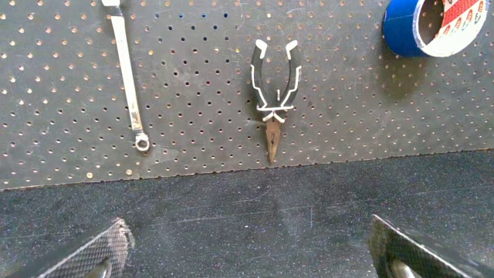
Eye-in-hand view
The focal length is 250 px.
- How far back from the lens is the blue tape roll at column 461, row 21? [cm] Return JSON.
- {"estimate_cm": 30.8}
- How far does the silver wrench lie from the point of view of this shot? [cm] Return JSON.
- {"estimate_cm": 34.1}
